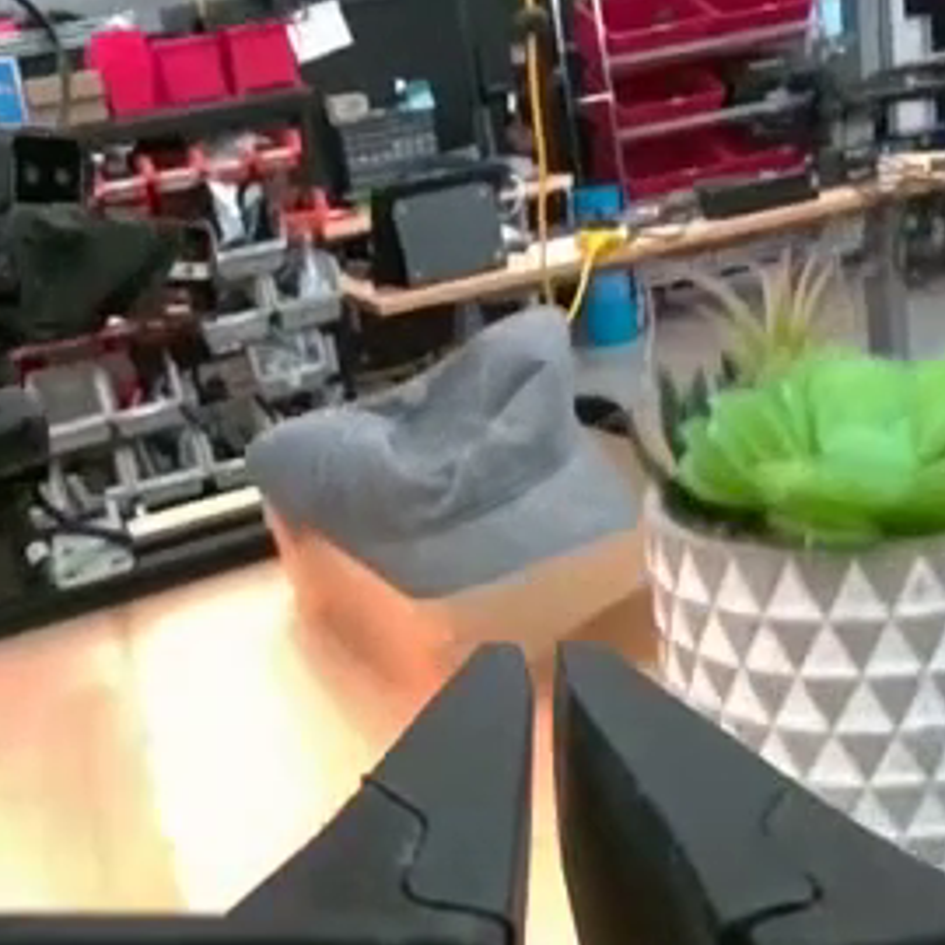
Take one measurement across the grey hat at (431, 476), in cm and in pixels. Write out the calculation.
Physical size ≈ 15.2 cm
Endpoints: (306, 527), (576, 419)
Apparent size = √((576 − 306)² + (527 − 419)²) = 291 px
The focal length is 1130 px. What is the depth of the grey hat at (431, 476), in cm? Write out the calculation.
Depth = focal length × physical size / apparent size = 1130 × 15.2 / 291 = 59.0 cm
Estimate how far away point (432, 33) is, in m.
5.245
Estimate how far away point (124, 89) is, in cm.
223.0
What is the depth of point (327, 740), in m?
0.524
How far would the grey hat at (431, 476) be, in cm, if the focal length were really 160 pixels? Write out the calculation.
Depth = focal length × physical size / apparent size = 160 × 15.2 / 291 = 8.4 cm
